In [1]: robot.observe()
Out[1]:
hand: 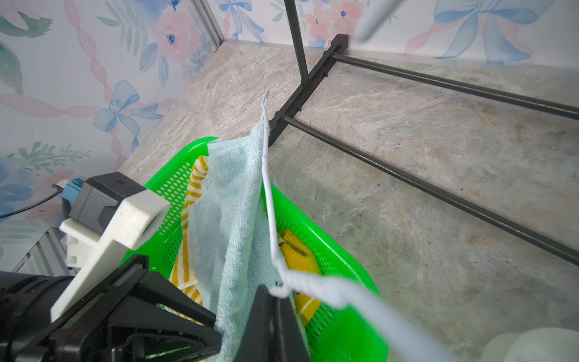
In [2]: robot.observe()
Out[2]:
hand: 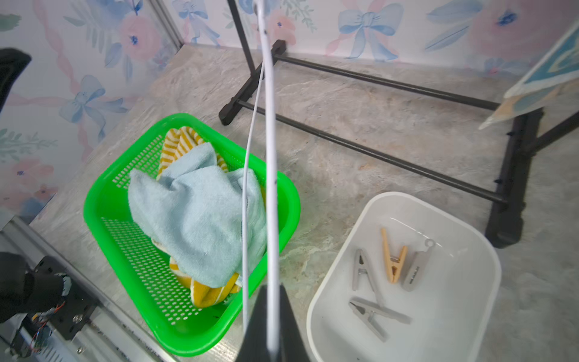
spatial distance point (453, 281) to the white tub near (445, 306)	3.5 centimetres
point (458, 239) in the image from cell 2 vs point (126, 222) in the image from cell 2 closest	point (458, 239) in the image from cell 2
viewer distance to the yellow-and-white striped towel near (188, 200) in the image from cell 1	35.9 centimetres
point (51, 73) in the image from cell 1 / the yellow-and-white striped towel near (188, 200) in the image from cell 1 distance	43.3 centimetres
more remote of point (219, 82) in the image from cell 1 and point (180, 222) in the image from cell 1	point (219, 82) in the image from cell 1
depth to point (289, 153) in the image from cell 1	40.5 centimetres
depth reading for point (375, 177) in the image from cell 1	33.4 centimetres
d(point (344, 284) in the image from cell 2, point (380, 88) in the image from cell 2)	42.3 centimetres
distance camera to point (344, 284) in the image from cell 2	31.9 centimetres
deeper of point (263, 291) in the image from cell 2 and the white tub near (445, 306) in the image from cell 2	the white tub near (445, 306) in the image from cell 2
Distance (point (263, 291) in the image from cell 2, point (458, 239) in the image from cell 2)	32.5 centimetres
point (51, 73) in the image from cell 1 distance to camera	44.5 centimetres
